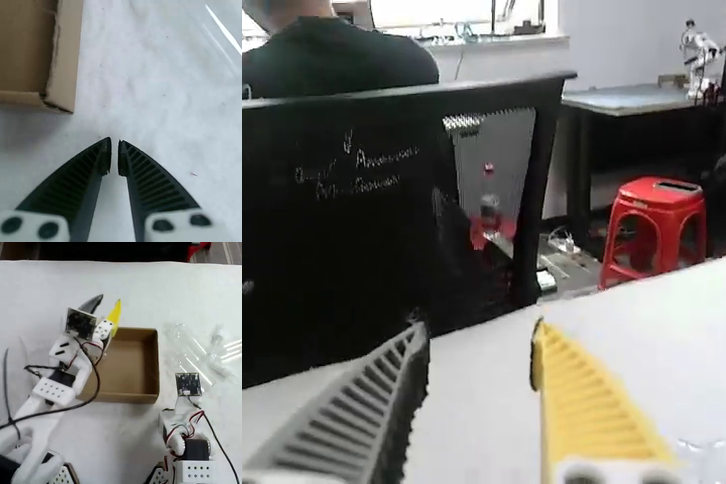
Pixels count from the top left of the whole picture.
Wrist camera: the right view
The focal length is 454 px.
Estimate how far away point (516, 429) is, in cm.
33.6
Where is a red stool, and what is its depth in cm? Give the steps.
Location: (655, 227)
Endpoints: (607, 232), (705, 232)
Size in pixels = 705 - 607 = 98 px
Actual size ≈ 34.7 cm
Depth = focal length × actual size / size in pixels = 454 × 34.7 / 98 = 160.8 cm
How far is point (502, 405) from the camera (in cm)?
35.8
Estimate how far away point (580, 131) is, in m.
1.933
